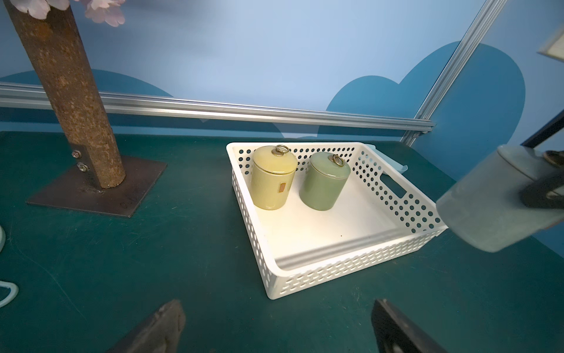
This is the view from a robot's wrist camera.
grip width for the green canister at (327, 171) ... 72 mm.
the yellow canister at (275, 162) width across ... 70 mm.
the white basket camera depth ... 326 mm.
